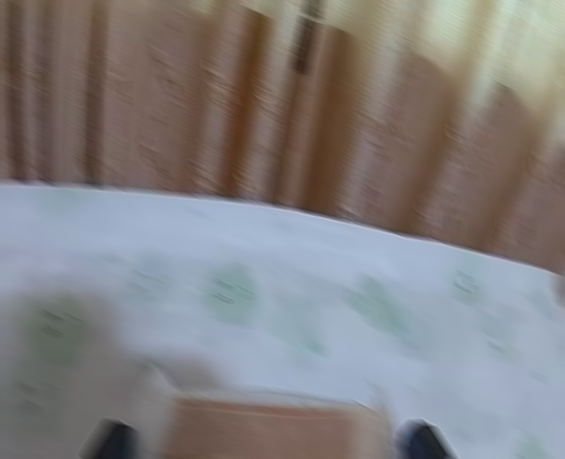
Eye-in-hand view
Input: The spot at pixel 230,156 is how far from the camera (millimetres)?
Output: 838 millimetres
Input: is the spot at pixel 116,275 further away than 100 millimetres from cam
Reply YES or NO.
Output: YES
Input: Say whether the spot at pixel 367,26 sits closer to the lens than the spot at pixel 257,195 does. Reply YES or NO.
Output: YES
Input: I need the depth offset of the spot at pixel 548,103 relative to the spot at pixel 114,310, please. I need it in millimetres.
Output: 489 millimetres
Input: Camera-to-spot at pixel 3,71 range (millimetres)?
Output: 679 millimetres
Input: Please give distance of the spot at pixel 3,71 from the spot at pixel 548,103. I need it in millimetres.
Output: 1080 millimetres
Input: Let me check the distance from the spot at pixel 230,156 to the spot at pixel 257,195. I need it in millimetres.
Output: 94 millimetres
